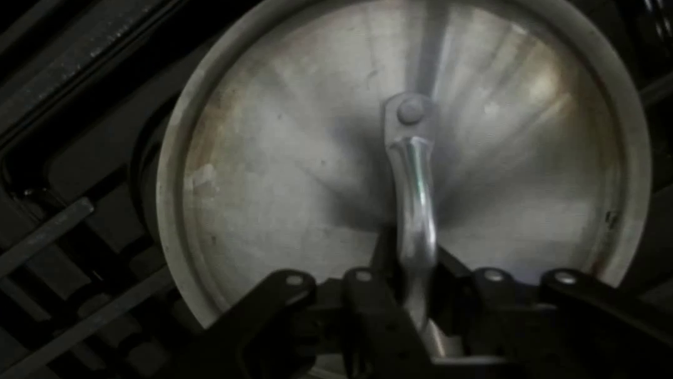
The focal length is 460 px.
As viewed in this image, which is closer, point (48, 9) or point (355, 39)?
point (355, 39)

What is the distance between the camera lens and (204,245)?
0.18 m

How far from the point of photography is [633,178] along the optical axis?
6.74 inches

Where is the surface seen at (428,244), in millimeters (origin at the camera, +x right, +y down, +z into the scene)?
(29, 17, 146)

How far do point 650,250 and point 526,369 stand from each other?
0.650 ft

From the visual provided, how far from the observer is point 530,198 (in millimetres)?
173

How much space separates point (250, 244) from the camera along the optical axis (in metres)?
0.18

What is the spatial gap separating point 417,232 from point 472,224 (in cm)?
3.2

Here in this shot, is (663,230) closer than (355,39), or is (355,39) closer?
(355,39)

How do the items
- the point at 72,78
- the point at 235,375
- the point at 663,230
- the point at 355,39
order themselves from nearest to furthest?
the point at 235,375, the point at 355,39, the point at 72,78, the point at 663,230

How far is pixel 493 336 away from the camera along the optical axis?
0.10 metres

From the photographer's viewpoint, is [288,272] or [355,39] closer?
[288,272]

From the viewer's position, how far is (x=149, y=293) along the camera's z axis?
235mm

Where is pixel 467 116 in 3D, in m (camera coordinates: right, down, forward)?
(0.046, -0.026, 0.166)

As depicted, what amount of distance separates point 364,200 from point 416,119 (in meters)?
0.03

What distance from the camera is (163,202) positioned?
0.570 feet

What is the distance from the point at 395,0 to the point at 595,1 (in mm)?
88

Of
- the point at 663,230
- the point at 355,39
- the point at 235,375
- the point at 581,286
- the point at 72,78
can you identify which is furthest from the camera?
the point at 663,230

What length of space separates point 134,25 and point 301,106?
8.2 cm

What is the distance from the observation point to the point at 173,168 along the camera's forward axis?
173mm

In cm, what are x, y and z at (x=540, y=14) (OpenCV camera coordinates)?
(6.8, -5.8, 15.8)

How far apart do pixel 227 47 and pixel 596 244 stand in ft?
0.51

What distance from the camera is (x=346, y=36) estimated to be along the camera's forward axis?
0.17 m
